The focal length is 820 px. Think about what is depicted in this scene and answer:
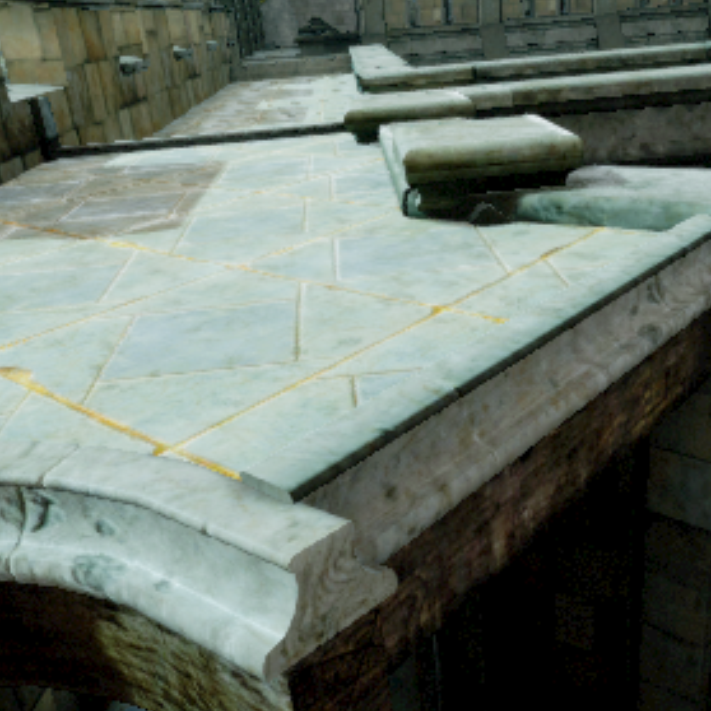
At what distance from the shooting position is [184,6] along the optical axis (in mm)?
15305

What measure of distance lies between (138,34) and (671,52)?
24.5 ft

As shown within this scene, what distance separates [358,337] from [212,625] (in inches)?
52.1

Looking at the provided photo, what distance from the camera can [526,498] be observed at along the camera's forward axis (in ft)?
8.19

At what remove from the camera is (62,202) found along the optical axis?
228 inches

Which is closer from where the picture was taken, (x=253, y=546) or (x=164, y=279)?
(x=253, y=546)

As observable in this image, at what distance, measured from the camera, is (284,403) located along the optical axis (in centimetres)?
243

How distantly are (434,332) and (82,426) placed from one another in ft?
3.86

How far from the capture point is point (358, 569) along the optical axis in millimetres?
1778

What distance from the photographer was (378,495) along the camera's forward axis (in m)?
2.00

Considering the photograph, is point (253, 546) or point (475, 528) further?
point (475, 528)

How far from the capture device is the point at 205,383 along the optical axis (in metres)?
2.63

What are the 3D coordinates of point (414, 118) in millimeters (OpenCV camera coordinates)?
(519, -2002, 6906)

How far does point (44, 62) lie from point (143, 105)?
3198 mm

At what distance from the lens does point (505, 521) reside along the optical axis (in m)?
2.43

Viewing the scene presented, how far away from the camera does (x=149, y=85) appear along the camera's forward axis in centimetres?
1212

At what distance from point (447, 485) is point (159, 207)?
3.78m

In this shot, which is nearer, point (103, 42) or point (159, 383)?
point (159, 383)

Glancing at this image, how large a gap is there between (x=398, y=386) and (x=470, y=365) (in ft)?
0.75

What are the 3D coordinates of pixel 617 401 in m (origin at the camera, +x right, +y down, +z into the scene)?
(0.95, 0.17, 2.85)

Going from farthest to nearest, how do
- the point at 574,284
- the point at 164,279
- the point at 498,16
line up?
the point at 498,16 → the point at 164,279 → the point at 574,284

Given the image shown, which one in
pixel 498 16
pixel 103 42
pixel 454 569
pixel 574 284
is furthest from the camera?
pixel 498 16

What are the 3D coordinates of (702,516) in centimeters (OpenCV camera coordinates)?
(166, 77, 377)
